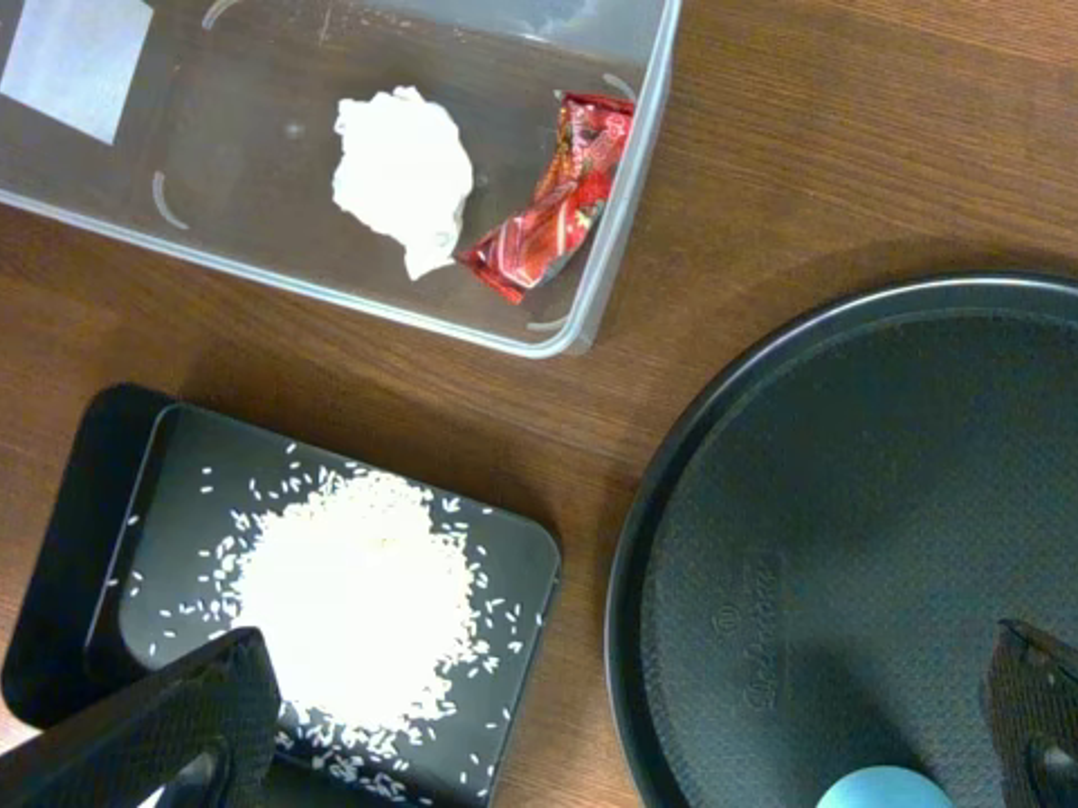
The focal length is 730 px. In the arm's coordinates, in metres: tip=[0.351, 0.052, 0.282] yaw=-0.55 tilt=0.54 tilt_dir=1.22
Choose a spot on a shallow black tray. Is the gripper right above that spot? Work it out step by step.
Shallow black tray: at (915, 472)
Spot straight below the gripper: (698, 513)
Gap right in the picture ≈ 0.110 m
Gap up in the picture ≈ 0.022 m
Picture right, in the arm's axes = (cos(yaw), sin(yaw)) = (cos(-0.55), sin(-0.55)) = (0.853, -0.523)
Picture up, in the arm's axes = (-sin(yaw), cos(yaw)) = (0.523, 0.853)
Move = gap right × picture right + gap up × picture up = 0.110 × (0.853, -0.523) + 0.022 × (0.523, 0.853) = (0.105, -0.039) m
Goal = tip + move = (0.351, 0.052) + (0.105, -0.039) = (0.456, 0.013) m
Length of the move = √(0.105² + (-0.039)²) = 0.112 m
Lined up (within 0.02 m)? 0.112 ≥ 0.02, so no
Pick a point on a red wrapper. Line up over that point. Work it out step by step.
Red wrapper: at (515, 259)
Spot straight below the gripper: (698, 513)
Gap right in the picture ≈ -0.093 m
Gap up in the picture ≈ 0.129 m
Picture right, in the arm's axes = (cos(yaw), sin(yaw)) = (cos(-0.55), sin(-0.55)) = (0.853, -0.523)
Picture up, in the arm's axes = (-sin(yaw), cos(yaw)) = (0.523, 0.853)
Move = gap right × picture right + gap up × picture up = -0.093 × (0.853, -0.523) + 0.129 × (0.523, 0.853) = (-0.012, 0.159) m
Goal = tip + move = (0.351, 0.052) + (-0.012, 0.159) = (0.339, 0.211) m
Length of the move = √((-0.012)² + 0.159²) = 0.159 m
Lined up before moving (within 0.02 m)? 0.159 ≥ 0.02, so no
